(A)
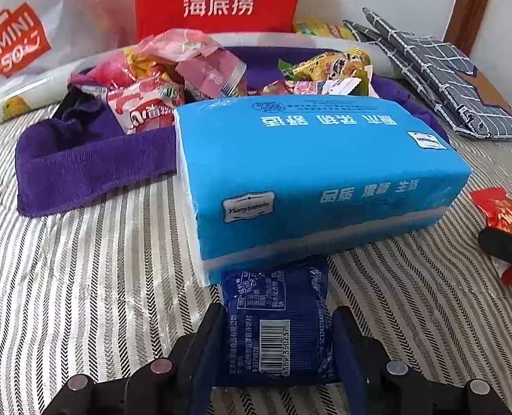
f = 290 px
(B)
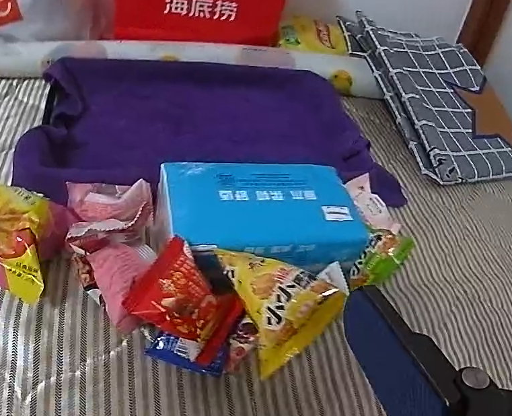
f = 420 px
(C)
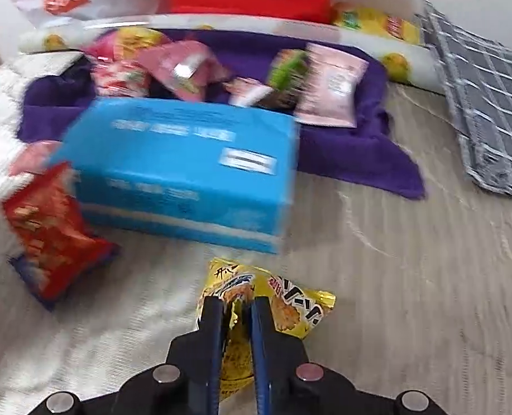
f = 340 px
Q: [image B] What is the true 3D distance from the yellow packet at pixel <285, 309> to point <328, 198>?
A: 12.1 centimeters
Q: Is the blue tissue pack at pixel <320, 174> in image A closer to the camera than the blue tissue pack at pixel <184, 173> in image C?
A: Yes
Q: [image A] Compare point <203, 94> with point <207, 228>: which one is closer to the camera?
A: Point <207, 228>
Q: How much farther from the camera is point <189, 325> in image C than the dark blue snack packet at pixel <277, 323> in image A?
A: 8.6 centimeters
